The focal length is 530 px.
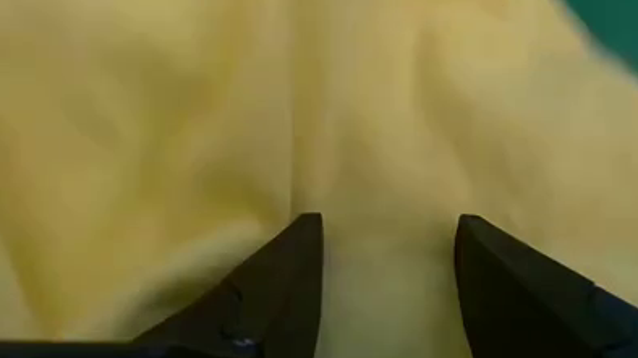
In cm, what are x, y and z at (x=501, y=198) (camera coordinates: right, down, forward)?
(3.9, 0.4, 11.3)

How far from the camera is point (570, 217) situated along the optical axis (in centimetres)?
11.7

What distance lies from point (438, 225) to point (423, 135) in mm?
19

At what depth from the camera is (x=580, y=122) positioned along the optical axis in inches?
4.59

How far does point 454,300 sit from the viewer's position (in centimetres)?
11.3

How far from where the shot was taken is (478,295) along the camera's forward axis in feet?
0.30

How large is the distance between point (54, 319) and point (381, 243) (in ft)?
0.20

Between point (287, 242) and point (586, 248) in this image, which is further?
point (586, 248)

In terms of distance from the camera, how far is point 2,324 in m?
0.09

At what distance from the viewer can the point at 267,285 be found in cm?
7.3

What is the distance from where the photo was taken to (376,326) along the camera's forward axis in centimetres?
11.0

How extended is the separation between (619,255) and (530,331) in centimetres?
6.3

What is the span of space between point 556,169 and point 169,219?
0.266 feet

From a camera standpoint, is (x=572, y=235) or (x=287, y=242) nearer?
(x=287, y=242)

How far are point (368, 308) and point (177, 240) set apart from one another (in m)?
0.04

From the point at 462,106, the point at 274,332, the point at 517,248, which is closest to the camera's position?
the point at 274,332

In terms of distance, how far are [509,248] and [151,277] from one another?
6.2 cm

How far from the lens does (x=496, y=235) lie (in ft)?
0.31

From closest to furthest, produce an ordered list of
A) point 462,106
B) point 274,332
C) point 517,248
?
point 274,332 → point 517,248 → point 462,106

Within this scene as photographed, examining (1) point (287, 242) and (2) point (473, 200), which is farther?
(2) point (473, 200)

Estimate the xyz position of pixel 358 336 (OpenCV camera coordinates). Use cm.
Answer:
(0.8, 3.2, 11.0)

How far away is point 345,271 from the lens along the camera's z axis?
0.11 meters

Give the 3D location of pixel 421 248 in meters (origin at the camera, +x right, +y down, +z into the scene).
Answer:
(0.022, 0.014, 0.111)
